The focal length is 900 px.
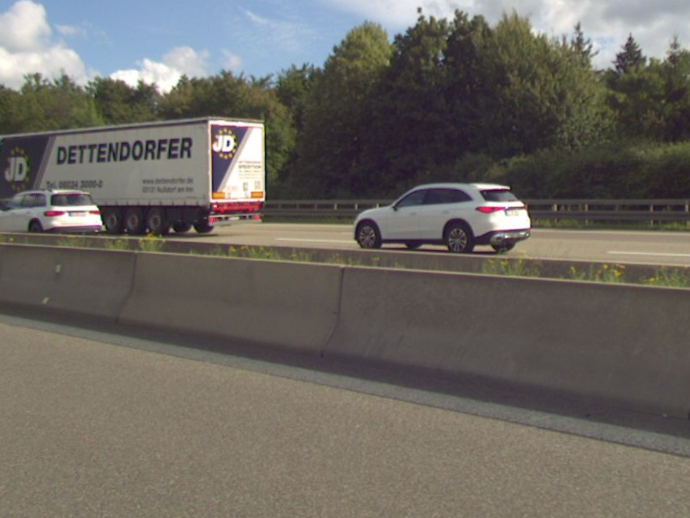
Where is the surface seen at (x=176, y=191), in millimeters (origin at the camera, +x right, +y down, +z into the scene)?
(-5773, -2332, 31761)

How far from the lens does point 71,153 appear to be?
35823 millimetres

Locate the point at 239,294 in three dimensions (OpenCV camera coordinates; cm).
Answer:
(-103, 33, 918)

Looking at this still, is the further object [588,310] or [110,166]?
[110,166]

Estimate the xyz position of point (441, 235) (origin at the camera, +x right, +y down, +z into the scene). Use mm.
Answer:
(2252, -531, 20537)

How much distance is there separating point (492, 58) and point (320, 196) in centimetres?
1236

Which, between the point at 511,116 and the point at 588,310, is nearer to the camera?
the point at 588,310

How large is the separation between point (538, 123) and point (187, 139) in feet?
60.4

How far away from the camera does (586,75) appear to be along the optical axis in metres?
44.6

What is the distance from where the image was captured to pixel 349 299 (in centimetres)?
810

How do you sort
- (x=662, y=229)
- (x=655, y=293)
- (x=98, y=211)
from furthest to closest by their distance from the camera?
(x=662, y=229)
(x=98, y=211)
(x=655, y=293)

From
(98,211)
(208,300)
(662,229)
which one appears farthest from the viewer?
(662,229)

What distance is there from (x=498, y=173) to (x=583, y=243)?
1656cm

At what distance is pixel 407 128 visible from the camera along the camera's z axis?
47255mm

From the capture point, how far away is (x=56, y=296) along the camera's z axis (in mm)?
11915

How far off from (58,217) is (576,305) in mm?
21813

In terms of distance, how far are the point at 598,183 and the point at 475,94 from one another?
50.3ft

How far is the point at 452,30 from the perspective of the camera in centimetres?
4938

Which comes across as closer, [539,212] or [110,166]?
[539,212]

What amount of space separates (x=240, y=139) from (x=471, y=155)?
1824 centimetres

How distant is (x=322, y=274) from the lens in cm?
842

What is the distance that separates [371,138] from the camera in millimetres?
48282

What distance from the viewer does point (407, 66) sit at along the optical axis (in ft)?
153
